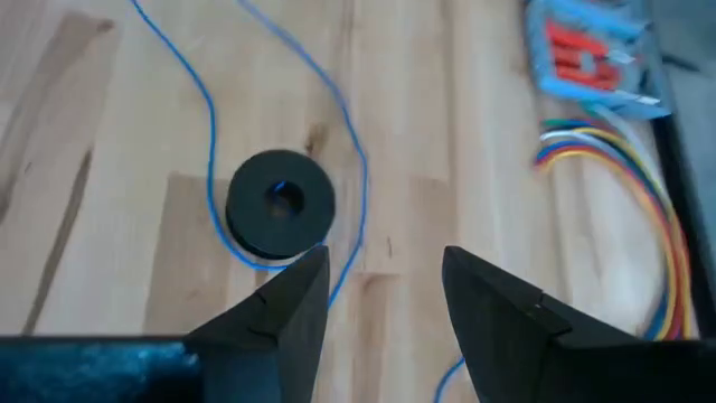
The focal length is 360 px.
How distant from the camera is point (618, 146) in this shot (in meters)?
0.416

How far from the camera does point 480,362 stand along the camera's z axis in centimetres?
8.3

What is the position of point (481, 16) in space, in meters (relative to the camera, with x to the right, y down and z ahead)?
(0.136, -0.202, 0.392)

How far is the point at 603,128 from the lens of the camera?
0.412 meters

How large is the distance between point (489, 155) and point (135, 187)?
0.293 m

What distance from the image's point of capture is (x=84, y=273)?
0.206 m

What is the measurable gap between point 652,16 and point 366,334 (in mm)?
587

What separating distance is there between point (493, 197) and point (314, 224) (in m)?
0.184

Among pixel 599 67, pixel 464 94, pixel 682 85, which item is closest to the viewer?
pixel 464 94

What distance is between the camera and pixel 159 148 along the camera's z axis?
0.238 meters

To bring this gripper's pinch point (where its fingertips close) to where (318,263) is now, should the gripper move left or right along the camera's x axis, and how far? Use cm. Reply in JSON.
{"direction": "left", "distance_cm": 2.0}

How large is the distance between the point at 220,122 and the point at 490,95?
0.261 metres

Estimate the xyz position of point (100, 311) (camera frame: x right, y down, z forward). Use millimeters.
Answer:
(-145, 62, 204)

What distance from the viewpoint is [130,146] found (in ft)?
0.760

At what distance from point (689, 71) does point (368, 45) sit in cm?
54.0

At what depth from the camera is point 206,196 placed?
0.791ft

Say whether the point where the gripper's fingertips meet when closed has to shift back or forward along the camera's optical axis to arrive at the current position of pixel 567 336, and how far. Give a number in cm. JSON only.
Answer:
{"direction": "back", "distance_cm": 5.1}

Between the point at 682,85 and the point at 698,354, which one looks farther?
the point at 682,85

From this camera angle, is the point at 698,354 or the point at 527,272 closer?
the point at 698,354

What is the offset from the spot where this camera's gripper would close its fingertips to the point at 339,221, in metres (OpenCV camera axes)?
(-0.023, -0.005, 0.163)

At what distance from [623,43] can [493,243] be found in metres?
0.351

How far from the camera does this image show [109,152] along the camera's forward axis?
22.6cm

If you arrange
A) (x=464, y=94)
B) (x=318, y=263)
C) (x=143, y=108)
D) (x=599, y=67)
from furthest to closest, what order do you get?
(x=599, y=67), (x=464, y=94), (x=143, y=108), (x=318, y=263)

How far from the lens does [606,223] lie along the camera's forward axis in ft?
1.260

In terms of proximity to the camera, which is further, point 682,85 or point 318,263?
point 682,85

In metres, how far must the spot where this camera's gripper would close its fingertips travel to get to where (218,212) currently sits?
0.168

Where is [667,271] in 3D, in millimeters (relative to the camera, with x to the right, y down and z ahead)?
(346, 77, 401)
